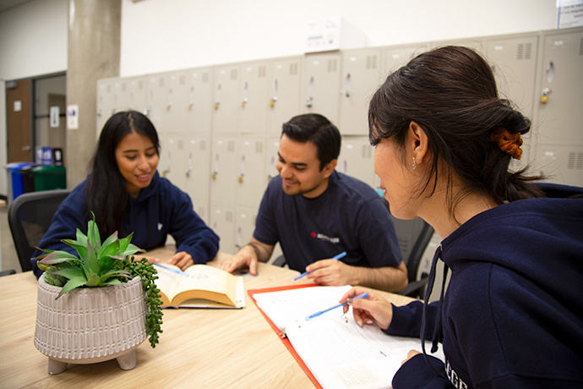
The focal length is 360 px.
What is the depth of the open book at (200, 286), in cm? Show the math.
Edges: (157, 286), (243, 286)
Actual size ≈ 25.3 cm
Size in pixels = 243 − 157 = 86 px
Depth = focal length × actual size / size in pixels = 360 × 25.3 / 86 = 105.9 cm
